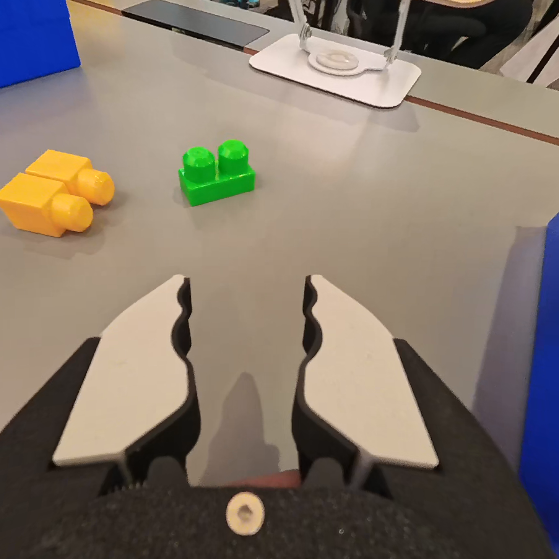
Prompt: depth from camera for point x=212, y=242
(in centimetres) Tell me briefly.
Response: 25.4 centimetres, roughly.

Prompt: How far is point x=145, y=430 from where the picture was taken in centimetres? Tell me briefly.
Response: Roughly 6.0 centimetres.

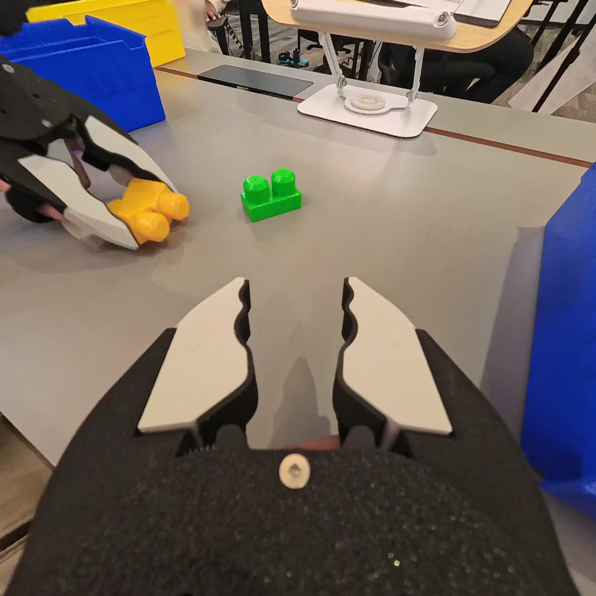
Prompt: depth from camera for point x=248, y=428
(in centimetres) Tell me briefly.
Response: 16.7 centimetres, roughly.

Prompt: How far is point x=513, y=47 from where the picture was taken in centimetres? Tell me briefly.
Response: Roughly 118.5 centimetres.

